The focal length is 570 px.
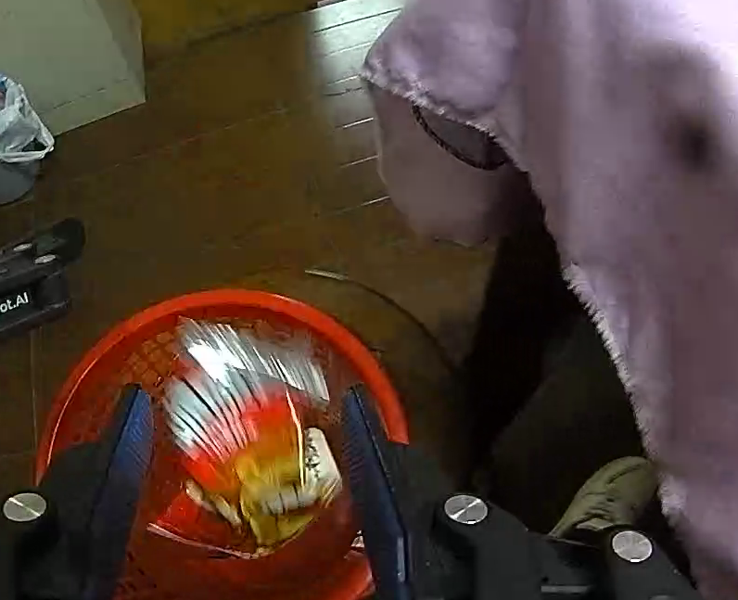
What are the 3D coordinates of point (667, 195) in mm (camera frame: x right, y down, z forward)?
(91, -29, 153)

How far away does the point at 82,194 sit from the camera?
109.6 centimetres

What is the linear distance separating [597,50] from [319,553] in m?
0.304

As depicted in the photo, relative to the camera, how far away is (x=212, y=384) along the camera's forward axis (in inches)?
14.43

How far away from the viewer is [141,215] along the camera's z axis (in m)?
1.060

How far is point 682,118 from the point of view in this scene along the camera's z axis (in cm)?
14.0

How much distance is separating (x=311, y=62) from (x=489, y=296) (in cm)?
102.7

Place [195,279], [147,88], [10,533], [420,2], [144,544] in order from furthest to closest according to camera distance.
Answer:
[147,88] > [195,279] > [144,544] > [420,2] > [10,533]

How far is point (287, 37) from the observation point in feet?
4.385

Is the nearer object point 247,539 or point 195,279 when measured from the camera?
point 247,539

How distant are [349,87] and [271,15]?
0.407 m

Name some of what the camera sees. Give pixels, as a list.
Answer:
- red snack bag (256,442)

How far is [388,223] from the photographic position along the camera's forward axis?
3.367 feet

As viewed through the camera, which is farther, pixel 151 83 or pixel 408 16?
pixel 151 83

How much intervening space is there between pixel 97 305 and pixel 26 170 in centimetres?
39.0

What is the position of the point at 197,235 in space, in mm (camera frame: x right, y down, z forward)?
(-321, -121, 1032)

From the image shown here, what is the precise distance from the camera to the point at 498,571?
0.070 metres

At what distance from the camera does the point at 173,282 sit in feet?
3.223
